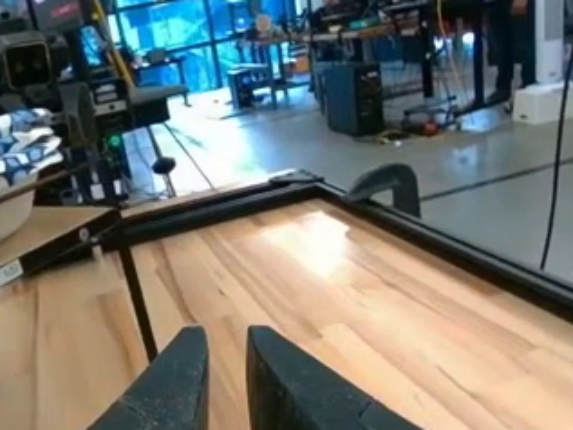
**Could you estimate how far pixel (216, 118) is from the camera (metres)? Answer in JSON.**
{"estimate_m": 5.862}

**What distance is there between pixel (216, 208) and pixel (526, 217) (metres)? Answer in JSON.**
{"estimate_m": 2.490}

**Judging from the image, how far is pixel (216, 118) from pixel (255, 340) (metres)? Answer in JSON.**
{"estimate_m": 5.887}

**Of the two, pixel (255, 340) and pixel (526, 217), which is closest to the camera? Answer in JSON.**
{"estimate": "pixel (255, 340)"}

